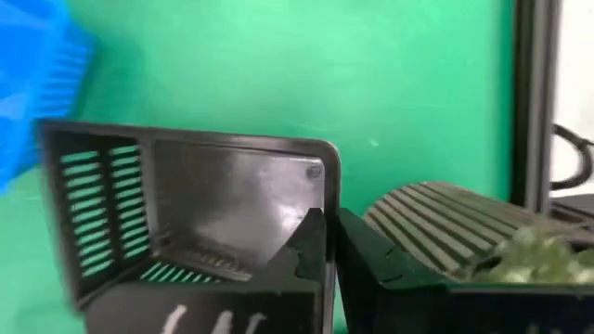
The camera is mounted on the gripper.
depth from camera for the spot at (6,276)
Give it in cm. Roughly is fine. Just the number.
26
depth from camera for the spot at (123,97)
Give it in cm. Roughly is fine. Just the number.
24
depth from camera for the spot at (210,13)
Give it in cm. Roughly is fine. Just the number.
23
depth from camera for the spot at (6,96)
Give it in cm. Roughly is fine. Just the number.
22
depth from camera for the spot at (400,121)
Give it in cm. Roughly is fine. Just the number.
26
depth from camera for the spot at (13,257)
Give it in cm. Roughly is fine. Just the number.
26
